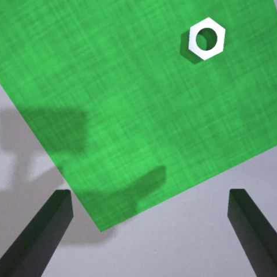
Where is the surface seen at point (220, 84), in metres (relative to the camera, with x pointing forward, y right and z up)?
(0.198, 0.068, 0.045)

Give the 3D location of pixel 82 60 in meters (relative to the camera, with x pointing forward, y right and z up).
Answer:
(0.198, -0.044, 0.062)

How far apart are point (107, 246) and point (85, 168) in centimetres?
8.3

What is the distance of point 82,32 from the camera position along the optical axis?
0.632 feet

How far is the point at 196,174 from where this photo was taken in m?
0.218

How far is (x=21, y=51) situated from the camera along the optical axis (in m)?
0.198

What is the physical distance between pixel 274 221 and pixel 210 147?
0.101 m

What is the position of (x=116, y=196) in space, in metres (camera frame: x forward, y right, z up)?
(0.226, -0.020, -0.053)

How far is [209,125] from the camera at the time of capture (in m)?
0.206

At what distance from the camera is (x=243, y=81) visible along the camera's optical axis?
19.6 cm

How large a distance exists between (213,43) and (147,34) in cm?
5.2

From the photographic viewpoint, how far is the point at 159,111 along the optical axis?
0.673ft

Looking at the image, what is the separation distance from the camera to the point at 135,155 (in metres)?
0.216

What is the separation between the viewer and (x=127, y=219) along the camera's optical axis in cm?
23.3

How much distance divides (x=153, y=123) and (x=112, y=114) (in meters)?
0.036

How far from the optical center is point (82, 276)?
0.251m
